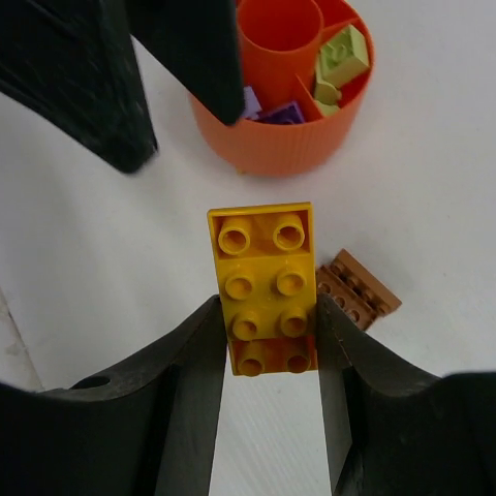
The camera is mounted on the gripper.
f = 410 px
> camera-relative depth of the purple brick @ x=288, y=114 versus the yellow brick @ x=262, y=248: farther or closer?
farther
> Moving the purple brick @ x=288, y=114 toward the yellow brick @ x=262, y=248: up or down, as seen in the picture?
down
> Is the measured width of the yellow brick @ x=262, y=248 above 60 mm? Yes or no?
no
